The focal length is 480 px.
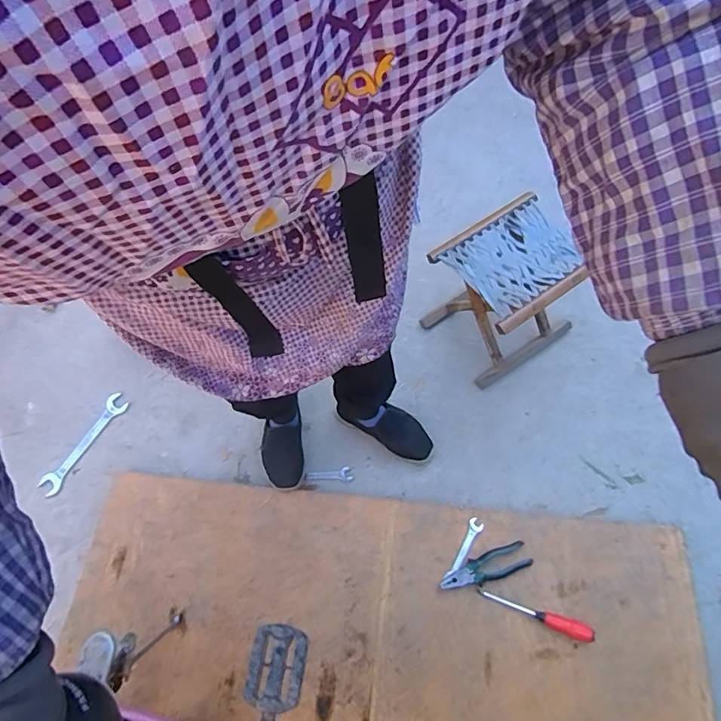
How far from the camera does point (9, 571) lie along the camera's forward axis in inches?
12.06

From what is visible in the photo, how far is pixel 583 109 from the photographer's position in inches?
9.90

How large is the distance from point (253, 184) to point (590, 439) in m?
1.113

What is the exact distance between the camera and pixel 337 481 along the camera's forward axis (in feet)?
3.645

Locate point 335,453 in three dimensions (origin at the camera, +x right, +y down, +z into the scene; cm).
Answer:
(-5.9, 22.4, 114.4)

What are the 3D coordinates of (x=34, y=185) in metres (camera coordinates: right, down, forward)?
(-0.087, -0.047, 0.127)

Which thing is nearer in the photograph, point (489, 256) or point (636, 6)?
point (636, 6)

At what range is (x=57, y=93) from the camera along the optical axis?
0.111 meters

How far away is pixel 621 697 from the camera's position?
2.895ft

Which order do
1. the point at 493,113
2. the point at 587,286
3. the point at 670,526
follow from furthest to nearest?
1. the point at 493,113
2. the point at 587,286
3. the point at 670,526

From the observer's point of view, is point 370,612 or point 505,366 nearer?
point 370,612

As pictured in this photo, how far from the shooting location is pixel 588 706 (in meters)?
0.881

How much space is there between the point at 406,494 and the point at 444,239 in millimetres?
773

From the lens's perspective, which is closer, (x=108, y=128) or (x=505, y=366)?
(x=108, y=128)

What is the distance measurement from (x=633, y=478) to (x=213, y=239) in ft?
3.706

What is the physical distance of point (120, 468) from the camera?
1.171 meters

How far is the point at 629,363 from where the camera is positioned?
1135 millimetres

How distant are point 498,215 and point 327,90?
3.257ft

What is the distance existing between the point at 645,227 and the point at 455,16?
14.4cm

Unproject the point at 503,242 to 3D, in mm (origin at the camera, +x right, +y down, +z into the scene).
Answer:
(315, -260, 1047)

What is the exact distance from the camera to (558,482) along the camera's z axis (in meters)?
1.083

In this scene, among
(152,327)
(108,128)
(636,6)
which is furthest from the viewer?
(152,327)

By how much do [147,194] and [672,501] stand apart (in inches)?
47.32
